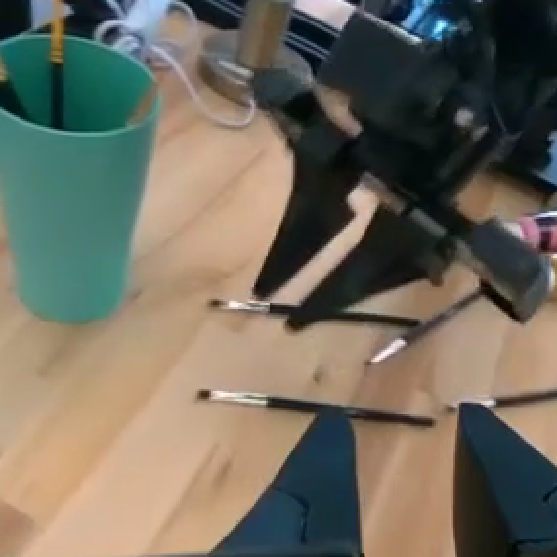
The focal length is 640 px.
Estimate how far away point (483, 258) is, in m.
0.27
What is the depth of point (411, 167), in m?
0.28
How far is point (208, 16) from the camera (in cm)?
60.7
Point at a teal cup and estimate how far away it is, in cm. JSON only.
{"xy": [69, 172], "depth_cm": 26.8}
